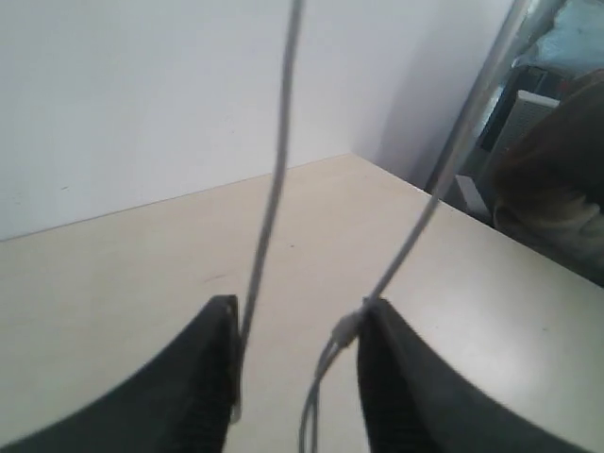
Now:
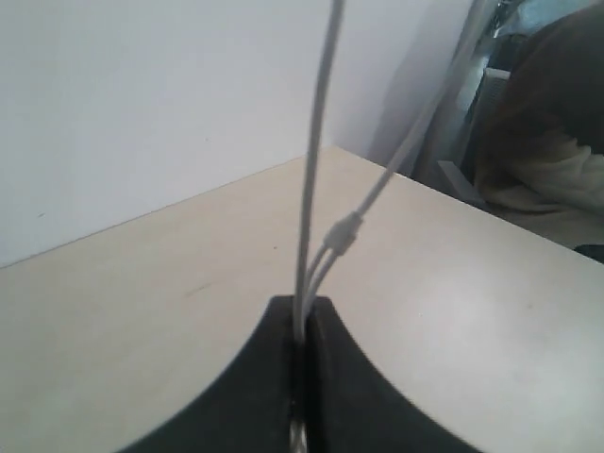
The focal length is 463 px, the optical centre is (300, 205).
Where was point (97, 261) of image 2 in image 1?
[117, 240]
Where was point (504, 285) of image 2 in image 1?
[519, 306]
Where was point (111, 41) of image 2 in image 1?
[157, 21]
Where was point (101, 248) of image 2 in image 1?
[121, 228]
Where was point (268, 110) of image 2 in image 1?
[295, 110]
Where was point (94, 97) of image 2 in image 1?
[133, 76]
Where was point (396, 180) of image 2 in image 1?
[414, 193]
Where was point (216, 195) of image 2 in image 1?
[236, 189]
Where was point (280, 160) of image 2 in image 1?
[300, 162]
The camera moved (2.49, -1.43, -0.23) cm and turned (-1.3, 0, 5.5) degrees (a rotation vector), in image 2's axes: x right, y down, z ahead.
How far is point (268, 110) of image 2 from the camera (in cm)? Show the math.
Same point in image 1: (295, 110)
Lens distortion: small
Without the rotation = (295, 110) rotated by (1.3, 0, -5.5) degrees = (285, 100)
Disparity in x = 285 - 268 = 17 px
Pixels from centre = 285 - 300 = -15 px
Depth = (focal length · move right - pixels from centre · move ahead) / disparity = (463 · 2.49 - (-15) · (-0.23)) / 17 = (1152.87 - 3.45) / 17 = 1149.42 / 17 = 67.6 cm
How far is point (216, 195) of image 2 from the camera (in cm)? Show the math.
Same point in image 1: (236, 189)
Lens distortion: small
Without the rotation = (236, 189) rotated by (1.3, 0, -5.5) degrees = (234, 185)
Disparity in x = 234 - 216 = 18 px
Pixels from centre = 234 - 300 = -66 px
Depth = (focal length · move right - pixels from centre · move ahead) / disparity = (463 · 2.49 - (-66) · (-0.23)) / 18 = (1152.87 - 15.18) / 18 = 1137.69 / 18 = 63.2 cm
